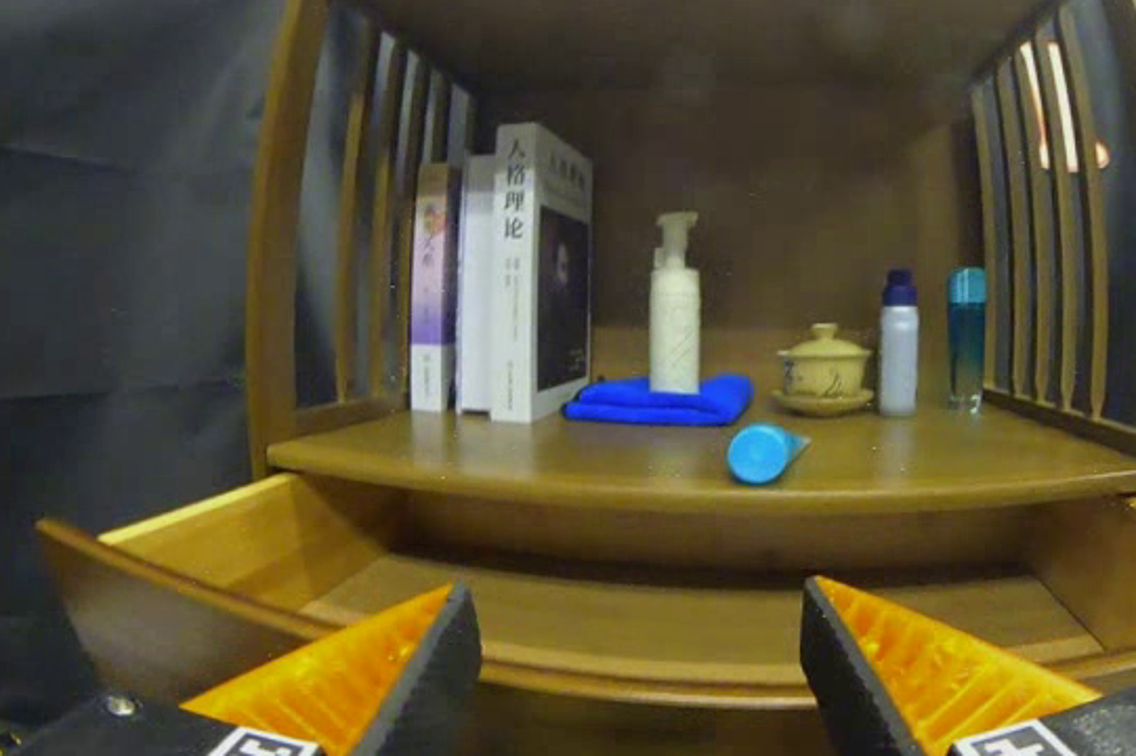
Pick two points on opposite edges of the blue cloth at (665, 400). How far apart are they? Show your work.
Real size ≈ 14.3 cm
Edges: (572, 400), (750, 400)
Size in pixels = 750 - 572 = 178 px
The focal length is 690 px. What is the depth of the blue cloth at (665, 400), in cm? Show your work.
Depth = focal length × real size / size in pixels = 690 × 14.3 / 178 = 55.4 cm
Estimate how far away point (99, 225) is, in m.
0.768
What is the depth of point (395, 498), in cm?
47.2
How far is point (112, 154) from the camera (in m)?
0.784
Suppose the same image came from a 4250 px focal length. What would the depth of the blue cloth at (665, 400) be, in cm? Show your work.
Depth = focal length × real size / size in pixels = 4250 × 14.3 / 178 = 341.4 cm
